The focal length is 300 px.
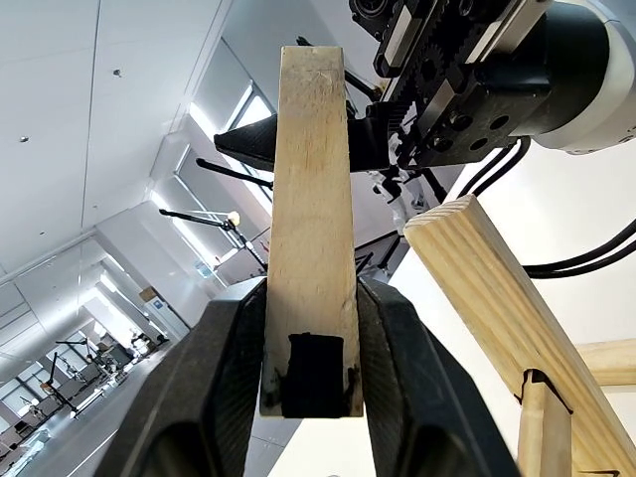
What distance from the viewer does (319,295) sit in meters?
0.091

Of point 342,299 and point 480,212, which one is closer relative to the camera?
point 342,299

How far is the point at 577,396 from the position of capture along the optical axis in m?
0.146

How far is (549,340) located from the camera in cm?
14.4

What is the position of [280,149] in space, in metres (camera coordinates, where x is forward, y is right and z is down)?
(0.116, -0.014, -0.043)

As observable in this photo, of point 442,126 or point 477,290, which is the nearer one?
point 442,126

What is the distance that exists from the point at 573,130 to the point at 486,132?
8.0 cm

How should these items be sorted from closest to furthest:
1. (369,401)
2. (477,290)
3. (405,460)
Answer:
(405,460) → (369,401) → (477,290)

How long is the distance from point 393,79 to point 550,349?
152 mm

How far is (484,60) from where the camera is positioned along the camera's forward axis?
0.326 ft

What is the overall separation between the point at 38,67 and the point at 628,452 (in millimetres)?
2372

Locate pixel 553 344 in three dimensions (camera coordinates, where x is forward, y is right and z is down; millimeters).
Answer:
(144, 112, 40)

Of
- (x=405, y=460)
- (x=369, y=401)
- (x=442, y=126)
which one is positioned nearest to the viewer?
(x=405, y=460)

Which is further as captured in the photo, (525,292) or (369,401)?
(525,292)

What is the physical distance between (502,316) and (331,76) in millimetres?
139

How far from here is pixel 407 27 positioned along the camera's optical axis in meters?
0.124

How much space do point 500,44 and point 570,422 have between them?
16.9 centimetres

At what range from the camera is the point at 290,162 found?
11.4 cm

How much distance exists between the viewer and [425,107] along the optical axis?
126 millimetres

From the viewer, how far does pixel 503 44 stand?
0.097 m

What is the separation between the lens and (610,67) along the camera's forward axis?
142mm

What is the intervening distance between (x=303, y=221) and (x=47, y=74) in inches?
90.79

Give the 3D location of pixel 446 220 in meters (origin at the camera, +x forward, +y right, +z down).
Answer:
(0.144, 0.061, -0.019)
